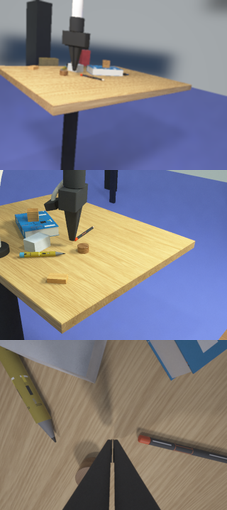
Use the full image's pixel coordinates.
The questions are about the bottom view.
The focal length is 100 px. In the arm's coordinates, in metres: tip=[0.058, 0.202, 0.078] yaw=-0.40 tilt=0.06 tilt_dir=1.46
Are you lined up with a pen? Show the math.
Pen: at (182, 449)
Going straight down, the gripper lands at: (112, 438)
Error right in the image ≈ 0.086 m
Error up in the image ≈ -0.008 m
Image right, in the arm's axes = (cos(yaw), sin(yaw)) = (cos(-0.40), sin(-0.40)) = (0.921, -0.389)
Image up, in the arm's axes = (-sin(yaw), cos(yaw)) = (0.389, 0.921)
Move = error right × image right + error up × image up = 0.086 × (0.921, -0.389) + (-0.008) × (0.389, 0.921) = (0.076, -0.041) m
Goal = tip + move = (0.058, 0.202) + (0.076, -0.041) = (0.134, 0.161) m
Length of the move = √(0.076² + (-0.041)²) = 0.086 m
Lined up (within 0.02 m)? 0.086 ≥ 0.02, so no
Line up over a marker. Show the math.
Marker: at (26, 390)
Going straight down, the gripper lands at: (112, 438)
Error right in the image ≈ -0.090 m
Error up in the image ≈ 0.058 m
Image right, in the arm's axes = (cos(yaw), sin(yaw)) = (cos(-0.40), sin(-0.40)) = (0.921, -0.389)
Image up, in the arm's axes = (-sin(yaw), cos(yaw)) = (0.389, 0.921)
Move = error right × image right + error up × image up = -0.090 × (0.921, -0.389) + 0.058 × (0.389, 0.921) = (-0.060, 0.088) m
Goal = tip + move = (0.058, 0.202) + (-0.060, 0.088) = (-0.002, 0.290) m
Length of the move = √((-0.060)² + 0.088²) = 0.107 m
Lined up before moving (within 0.02 m)? 0.107 ≥ 0.02, so no
